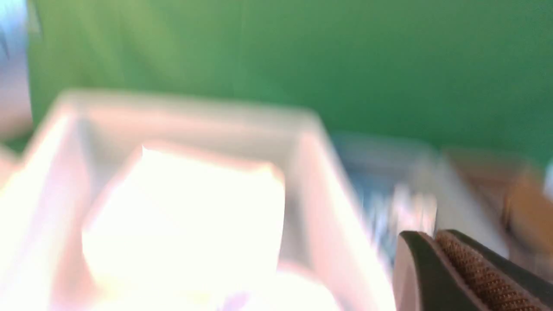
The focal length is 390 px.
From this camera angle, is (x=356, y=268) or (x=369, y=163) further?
(x=369, y=163)

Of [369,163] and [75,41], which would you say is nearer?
[75,41]

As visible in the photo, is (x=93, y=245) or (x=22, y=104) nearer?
(x=93, y=245)

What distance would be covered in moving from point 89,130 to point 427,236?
56.5 centimetres

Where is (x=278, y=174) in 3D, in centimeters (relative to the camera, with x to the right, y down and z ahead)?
(0.1, 2.4, 65.7)

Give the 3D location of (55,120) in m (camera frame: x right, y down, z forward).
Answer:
(-0.287, -0.052, 0.507)

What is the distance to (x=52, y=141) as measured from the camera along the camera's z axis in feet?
1.564

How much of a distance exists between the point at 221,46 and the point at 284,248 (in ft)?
1.040

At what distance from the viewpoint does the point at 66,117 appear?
20.45 inches

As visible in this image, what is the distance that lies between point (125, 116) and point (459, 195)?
21.03 inches

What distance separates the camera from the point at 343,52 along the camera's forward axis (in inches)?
24.13

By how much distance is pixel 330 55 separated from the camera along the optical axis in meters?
0.615

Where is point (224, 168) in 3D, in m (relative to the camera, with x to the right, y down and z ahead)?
(-0.079, 0.012, 0.577)

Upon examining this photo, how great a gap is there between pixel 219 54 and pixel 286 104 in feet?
0.461

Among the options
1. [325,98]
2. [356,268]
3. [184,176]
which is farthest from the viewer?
[325,98]

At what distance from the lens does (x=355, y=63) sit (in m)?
0.626

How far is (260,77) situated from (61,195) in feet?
1.095

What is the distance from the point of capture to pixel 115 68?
1.987 ft

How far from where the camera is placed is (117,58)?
59.7cm

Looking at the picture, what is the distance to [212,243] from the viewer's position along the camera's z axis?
469 millimetres

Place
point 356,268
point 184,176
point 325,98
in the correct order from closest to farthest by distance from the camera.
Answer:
point 356,268 < point 184,176 < point 325,98

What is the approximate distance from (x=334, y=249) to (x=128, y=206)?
26.2 centimetres

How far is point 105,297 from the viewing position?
454 mm
